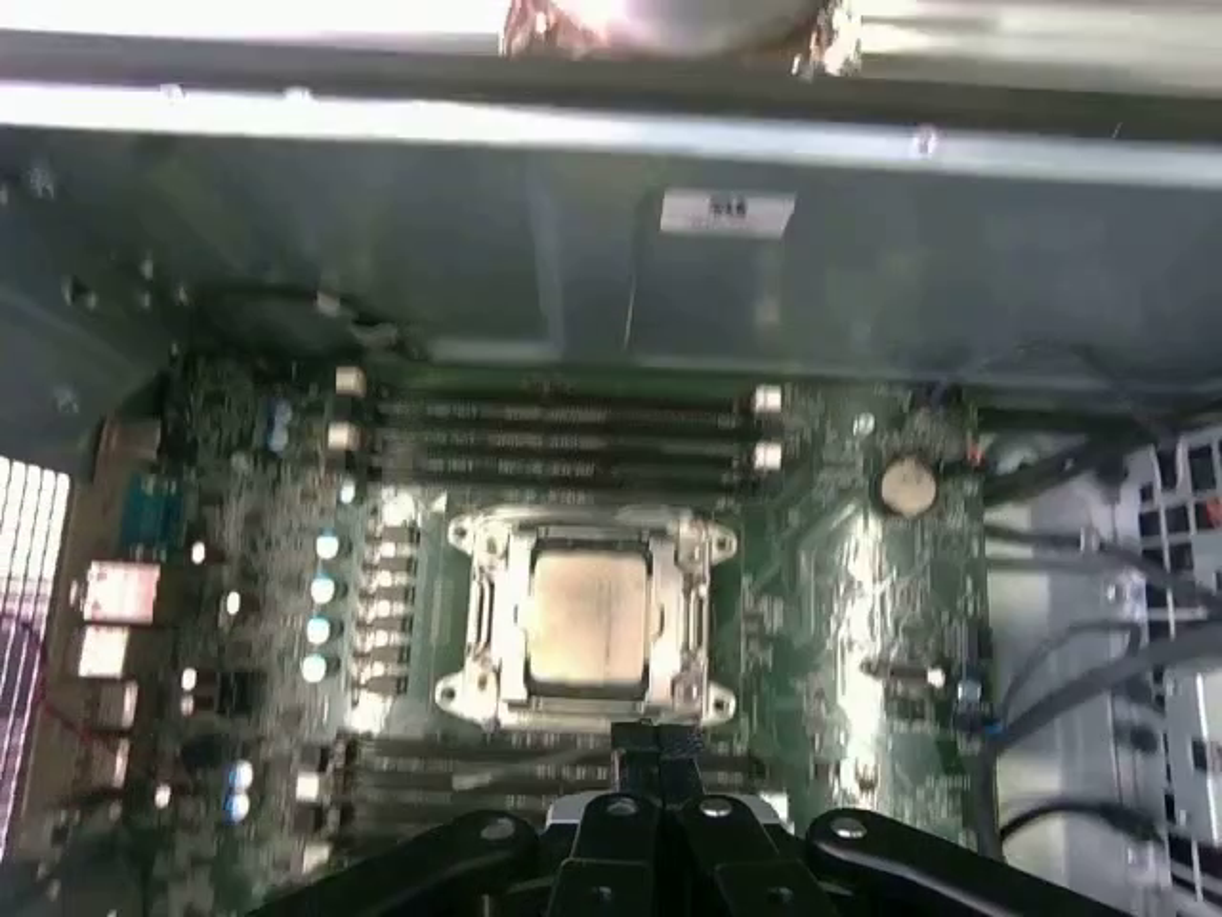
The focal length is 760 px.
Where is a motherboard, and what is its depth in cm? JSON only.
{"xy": [461, 568], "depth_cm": 27.2}
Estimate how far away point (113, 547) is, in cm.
25.6
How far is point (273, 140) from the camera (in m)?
0.14
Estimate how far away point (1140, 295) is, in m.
0.21
